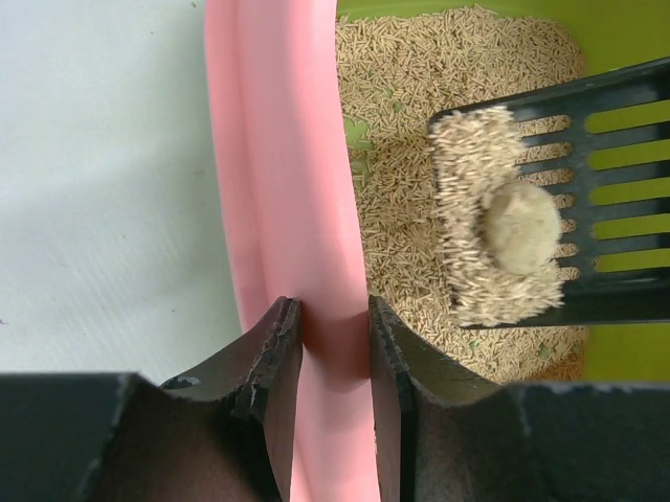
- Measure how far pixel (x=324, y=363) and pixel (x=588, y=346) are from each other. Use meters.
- Approximately 0.269 meters
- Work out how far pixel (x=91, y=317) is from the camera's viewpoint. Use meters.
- Approximately 0.229 meters
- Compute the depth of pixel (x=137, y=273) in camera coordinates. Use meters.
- Approximately 0.233 meters
